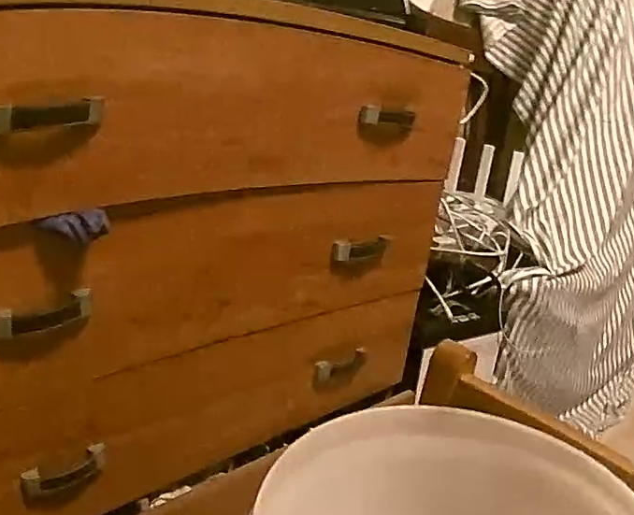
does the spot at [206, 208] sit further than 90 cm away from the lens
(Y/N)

N.

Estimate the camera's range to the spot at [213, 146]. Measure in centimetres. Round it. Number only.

57

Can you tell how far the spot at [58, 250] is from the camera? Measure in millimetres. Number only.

498

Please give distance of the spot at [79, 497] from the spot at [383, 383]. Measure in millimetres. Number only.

526

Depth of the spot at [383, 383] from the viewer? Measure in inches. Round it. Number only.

36

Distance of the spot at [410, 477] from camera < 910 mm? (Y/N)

Y.

